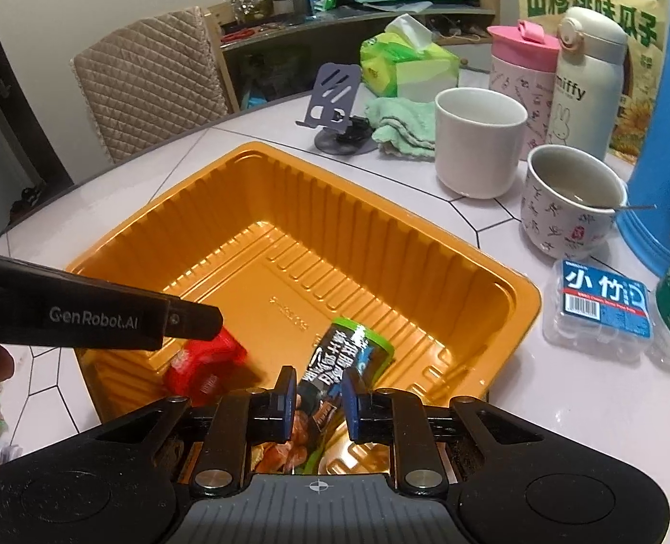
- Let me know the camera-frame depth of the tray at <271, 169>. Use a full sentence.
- The distance from the camera to the tray at <271, 169> is 29.2 centimetres.
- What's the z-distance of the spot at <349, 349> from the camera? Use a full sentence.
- The spot at <349, 349> has a depth from the camera of 20.9 centimetres.
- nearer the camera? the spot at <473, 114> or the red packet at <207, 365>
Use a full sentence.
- Depth-wise, of the spot at <473, 114> and the red packet at <207, 365>, the nearer is the red packet at <207, 365>.
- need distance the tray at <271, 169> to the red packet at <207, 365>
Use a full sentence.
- Taking depth into account, the tray at <271, 169> and the red packet at <207, 365> are 17.1 centimetres apart.
